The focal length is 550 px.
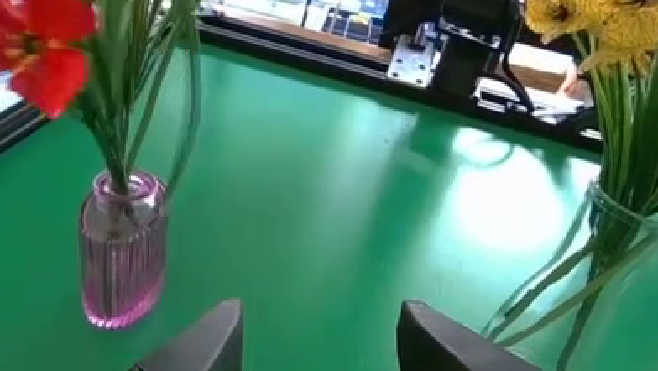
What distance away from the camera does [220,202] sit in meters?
0.42

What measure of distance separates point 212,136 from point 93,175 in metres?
0.12

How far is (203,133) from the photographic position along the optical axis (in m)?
0.51

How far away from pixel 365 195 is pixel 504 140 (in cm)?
24.7

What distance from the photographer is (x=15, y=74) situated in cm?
16.1

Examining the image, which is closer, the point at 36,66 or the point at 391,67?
the point at 36,66

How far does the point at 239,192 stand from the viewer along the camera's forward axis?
0.44 meters

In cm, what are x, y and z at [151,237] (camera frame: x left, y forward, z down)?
(9.7, 28.7, 2.8)

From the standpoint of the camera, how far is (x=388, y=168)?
0.53 m

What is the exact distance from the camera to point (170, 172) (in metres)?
0.44

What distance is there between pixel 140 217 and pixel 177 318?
7.3 centimetres

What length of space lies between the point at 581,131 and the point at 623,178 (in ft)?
1.53

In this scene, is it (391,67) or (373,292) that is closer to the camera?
(373,292)

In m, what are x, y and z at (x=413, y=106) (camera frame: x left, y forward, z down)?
(-0.099, 0.676, -0.093)

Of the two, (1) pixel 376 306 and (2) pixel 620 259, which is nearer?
(2) pixel 620 259

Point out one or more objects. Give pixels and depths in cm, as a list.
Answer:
- pink vase (123,249): 27.7 cm

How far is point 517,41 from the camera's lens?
0.66 m

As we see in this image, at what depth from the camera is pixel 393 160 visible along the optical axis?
0.55m
